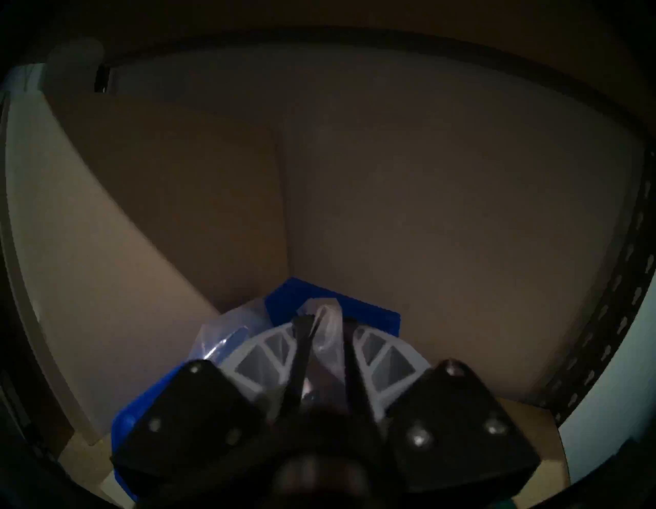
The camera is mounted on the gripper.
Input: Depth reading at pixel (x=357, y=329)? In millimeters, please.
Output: 105 mm
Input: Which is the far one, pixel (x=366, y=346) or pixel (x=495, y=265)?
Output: pixel (x=495, y=265)
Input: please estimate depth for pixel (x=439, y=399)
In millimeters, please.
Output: 61 mm
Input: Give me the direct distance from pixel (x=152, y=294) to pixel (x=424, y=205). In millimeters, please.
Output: 264 mm
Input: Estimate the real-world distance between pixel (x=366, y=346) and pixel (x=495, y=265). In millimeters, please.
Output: 242 mm
